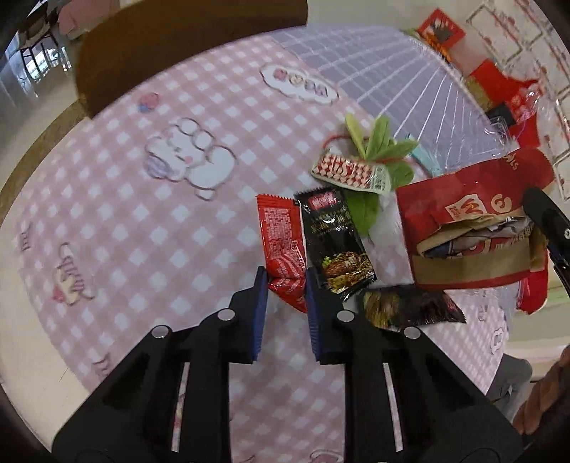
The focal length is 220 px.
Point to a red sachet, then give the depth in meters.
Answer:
(281, 231), 0.111 meters

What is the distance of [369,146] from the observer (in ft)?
0.666

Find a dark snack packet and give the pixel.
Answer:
[410, 306]

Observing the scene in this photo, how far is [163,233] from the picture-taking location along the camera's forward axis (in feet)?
0.470

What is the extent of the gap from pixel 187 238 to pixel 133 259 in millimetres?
46

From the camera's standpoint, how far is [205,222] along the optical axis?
0.511 feet

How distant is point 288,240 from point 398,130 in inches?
9.88

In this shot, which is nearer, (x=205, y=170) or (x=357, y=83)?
(x=205, y=170)

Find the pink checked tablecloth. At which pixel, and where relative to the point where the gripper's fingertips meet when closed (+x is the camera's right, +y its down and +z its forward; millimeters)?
(143, 213), offset (-108, -39, 11)

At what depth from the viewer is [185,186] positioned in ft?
0.516

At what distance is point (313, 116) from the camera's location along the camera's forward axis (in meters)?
0.215

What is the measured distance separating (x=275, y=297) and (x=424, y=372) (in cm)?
12.4

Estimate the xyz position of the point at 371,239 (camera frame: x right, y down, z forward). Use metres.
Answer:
(0.080, 0.018, 0.196)

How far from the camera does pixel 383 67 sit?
1.031 feet

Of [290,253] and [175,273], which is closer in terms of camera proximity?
[290,253]

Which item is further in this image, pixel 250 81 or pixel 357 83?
pixel 357 83

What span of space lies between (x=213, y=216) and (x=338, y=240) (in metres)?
0.102

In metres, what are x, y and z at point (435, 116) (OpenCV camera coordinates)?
(0.292, -0.203, 0.325)

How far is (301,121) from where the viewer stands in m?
0.208

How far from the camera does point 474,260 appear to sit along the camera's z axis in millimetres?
80

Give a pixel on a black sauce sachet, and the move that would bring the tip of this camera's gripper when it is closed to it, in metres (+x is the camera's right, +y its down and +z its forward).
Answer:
[333,235], offset (0.039, -0.022, 0.049)

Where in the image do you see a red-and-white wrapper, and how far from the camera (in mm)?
(349, 171), 189 mm
